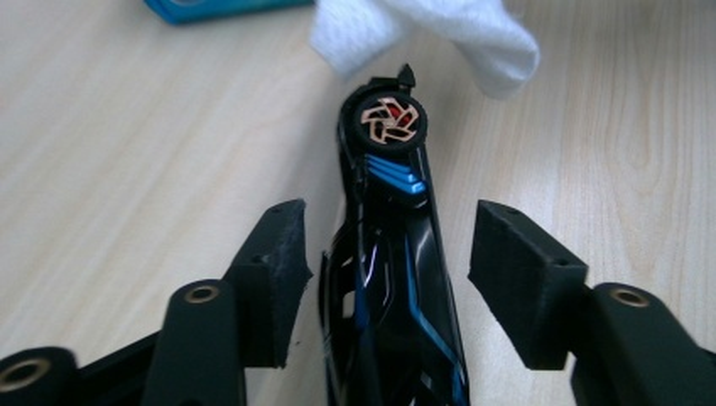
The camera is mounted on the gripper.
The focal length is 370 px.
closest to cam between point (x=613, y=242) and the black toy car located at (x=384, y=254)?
the black toy car located at (x=384, y=254)

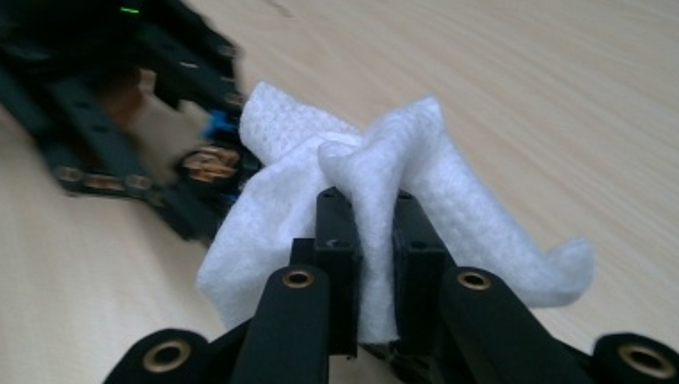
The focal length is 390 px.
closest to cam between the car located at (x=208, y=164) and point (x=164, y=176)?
the car located at (x=208, y=164)

